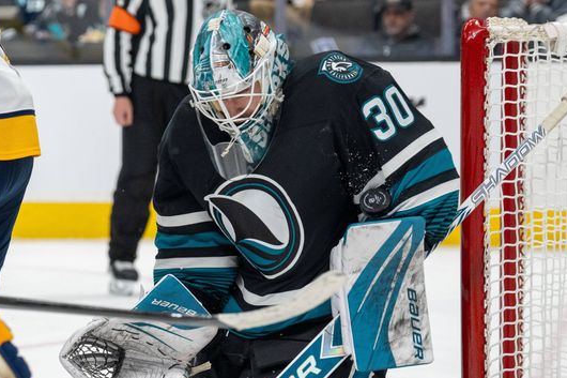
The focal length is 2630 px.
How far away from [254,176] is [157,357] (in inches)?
16.9

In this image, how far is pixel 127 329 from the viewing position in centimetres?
498

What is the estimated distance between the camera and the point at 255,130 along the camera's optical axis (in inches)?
187

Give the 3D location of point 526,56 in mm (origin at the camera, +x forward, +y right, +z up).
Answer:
(5139, 474, 258)

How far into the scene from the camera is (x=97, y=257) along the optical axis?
11826 mm

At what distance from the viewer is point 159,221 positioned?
5.09 m

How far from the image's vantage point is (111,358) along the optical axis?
497 centimetres

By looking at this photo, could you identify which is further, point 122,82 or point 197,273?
point 122,82

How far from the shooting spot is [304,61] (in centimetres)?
498

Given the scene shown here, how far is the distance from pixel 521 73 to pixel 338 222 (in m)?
0.53

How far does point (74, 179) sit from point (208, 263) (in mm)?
7787

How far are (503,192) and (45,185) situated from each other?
7.63 metres

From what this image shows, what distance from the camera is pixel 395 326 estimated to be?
180 inches

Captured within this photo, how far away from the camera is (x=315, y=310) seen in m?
4.84

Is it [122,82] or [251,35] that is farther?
[122,82]

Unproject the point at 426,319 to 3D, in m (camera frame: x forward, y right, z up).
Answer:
(4.67, 0.25, -0.23)

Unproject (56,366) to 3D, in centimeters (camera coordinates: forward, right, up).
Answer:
(741, -64, -50)

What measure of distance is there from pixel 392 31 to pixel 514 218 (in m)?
7.69

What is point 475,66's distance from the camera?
5.07 m

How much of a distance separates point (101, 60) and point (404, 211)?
8.39 metres

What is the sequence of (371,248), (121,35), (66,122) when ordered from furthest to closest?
(66,122) > (121,35) > (371,248)

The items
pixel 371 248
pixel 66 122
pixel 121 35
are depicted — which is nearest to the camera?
pixel 371 248

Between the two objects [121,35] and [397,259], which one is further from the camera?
[121,35]
